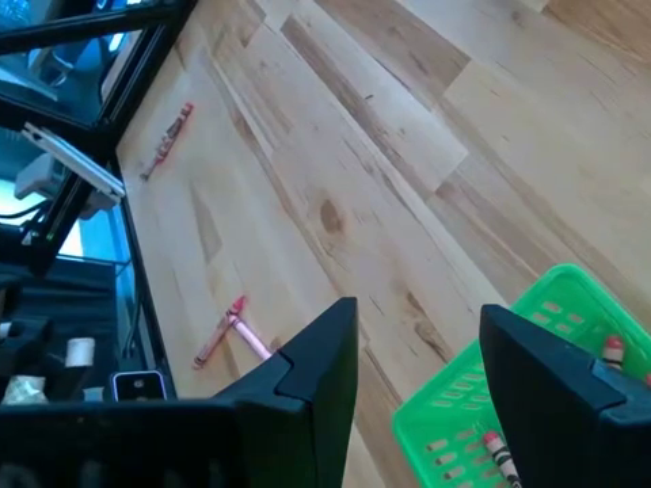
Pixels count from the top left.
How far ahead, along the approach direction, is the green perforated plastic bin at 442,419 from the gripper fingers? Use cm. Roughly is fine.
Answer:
8 centimeters
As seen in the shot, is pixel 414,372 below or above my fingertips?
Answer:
below
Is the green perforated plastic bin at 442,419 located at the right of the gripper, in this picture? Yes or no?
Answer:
yes
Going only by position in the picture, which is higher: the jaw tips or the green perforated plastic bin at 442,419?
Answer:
the jaw tips
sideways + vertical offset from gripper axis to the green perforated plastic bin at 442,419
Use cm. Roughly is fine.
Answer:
right: 2 centimeters; down: 10 centimeters
